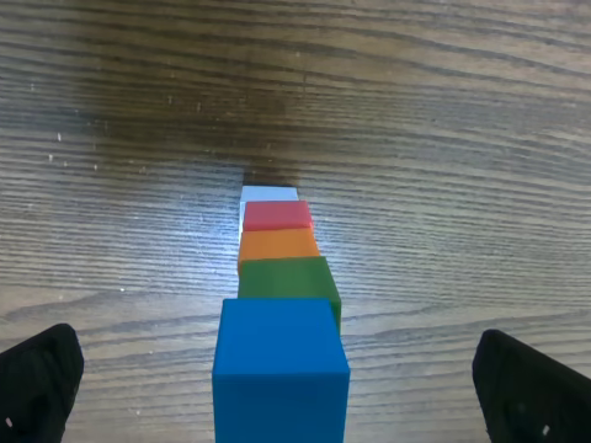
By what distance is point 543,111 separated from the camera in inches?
7.62

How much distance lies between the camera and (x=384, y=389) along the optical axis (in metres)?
0.240

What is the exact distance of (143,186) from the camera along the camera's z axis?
0.190 meters

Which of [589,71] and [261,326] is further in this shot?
[589,71]

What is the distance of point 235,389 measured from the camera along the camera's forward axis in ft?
0.287

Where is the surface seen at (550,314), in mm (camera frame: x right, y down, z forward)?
(143, 52, 232)

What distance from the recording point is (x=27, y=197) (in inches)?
7.34

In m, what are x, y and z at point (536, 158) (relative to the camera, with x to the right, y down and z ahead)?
(0.116, -0.031, 0.201)

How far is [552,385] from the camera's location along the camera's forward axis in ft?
0.247

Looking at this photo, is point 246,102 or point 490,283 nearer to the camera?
point 246,102

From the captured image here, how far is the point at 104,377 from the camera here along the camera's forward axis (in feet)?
0.733

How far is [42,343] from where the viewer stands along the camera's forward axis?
0.272 feet

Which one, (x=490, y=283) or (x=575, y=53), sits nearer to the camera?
(x=575, y=53)

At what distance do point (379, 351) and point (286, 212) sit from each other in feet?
0.397

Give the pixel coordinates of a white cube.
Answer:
(271,193)

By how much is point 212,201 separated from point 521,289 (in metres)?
0.173

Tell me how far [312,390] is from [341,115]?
132 mm
